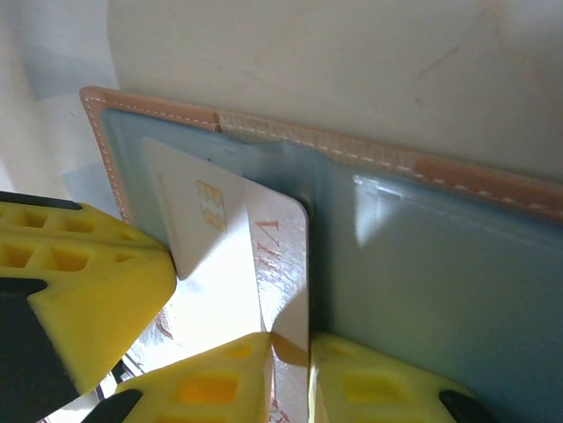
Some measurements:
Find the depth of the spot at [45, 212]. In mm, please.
115

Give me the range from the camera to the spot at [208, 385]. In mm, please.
71

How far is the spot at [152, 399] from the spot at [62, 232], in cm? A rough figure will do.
7

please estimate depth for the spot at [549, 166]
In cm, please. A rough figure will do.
4

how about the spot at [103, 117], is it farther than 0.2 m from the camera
no

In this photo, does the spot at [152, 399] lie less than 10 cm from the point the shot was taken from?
yes

